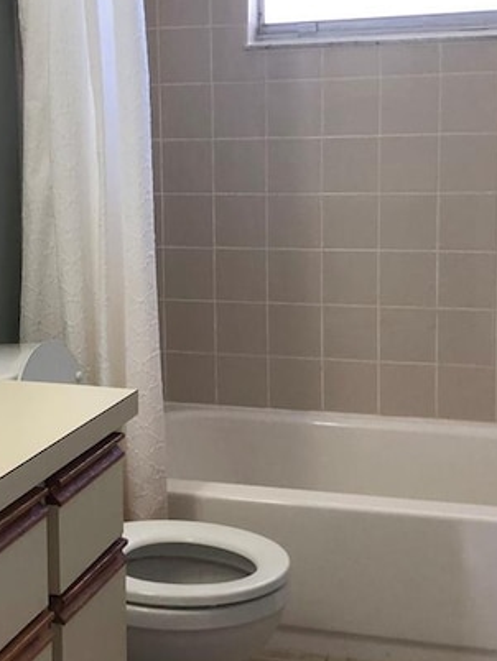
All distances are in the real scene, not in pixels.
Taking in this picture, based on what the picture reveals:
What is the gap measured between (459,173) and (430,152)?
10 centimetres

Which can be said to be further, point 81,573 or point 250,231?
point 250,231

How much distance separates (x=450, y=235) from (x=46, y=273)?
4.10 ft

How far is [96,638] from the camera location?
1.63 metres

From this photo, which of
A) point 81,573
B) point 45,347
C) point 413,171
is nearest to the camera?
point 81,573

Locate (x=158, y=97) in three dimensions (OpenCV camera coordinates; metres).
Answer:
(-0.27, -0.71, 3.42)

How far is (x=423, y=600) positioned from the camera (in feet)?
8.74

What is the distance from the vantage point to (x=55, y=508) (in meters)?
1.48

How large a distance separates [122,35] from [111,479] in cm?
120

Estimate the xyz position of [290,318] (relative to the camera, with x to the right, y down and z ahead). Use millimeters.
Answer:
(124, -38, 3435)

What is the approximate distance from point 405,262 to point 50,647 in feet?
6.74

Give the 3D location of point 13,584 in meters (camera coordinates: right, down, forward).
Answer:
(-0.28, 0.31, 1.38)

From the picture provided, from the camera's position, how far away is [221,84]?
337 centimetres

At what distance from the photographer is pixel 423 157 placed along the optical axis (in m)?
3.25

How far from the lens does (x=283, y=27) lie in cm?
333

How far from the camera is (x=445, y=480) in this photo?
3.30 meters

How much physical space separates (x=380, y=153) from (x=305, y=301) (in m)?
0.49

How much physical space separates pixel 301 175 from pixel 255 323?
0.47 meters

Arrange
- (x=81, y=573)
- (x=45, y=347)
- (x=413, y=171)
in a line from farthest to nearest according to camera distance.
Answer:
(x=413, y=171), (x=45, y=347), (x=81, y=573)

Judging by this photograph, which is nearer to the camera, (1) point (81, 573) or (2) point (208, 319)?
(1) point (81, 573)

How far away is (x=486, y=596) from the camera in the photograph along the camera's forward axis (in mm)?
2644

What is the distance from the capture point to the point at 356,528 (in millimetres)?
2675

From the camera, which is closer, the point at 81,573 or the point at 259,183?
the point at 81,573
